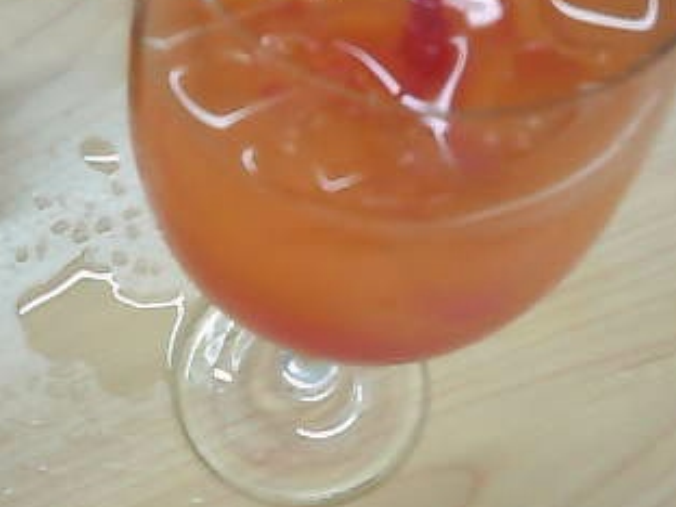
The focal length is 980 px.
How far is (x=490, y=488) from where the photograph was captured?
28.5 centimetres

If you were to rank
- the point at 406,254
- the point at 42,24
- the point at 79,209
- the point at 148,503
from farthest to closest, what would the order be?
the point at 42,24 → the point at 79,209 → the point at 148,503 → the point at 406,254

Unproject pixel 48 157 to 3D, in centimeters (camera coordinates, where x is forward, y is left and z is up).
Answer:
(31.2, 9.3, 3.1)

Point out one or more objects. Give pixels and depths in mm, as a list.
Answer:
- grenadine (432, 20): 132 mm
- goblet (410, 109): 117 mm

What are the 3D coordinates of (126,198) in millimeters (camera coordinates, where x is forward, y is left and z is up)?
(309, 67, 18)

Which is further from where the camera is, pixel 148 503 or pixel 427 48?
pixel 148 503

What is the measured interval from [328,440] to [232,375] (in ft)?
0.111

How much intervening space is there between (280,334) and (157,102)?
1.65 inches

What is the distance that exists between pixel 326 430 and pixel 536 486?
63 millimetres

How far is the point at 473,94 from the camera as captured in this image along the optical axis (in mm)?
128

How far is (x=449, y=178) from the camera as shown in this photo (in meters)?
0.118

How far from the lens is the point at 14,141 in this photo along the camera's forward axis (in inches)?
12.33

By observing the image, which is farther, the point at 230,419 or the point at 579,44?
the point at 230,419

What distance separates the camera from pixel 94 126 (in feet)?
1.045

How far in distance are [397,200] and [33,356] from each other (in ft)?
0.648

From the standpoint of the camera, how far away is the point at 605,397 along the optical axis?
0.300 metres

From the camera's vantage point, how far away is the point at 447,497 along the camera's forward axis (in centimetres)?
28.2

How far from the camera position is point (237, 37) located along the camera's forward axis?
4.70 inches
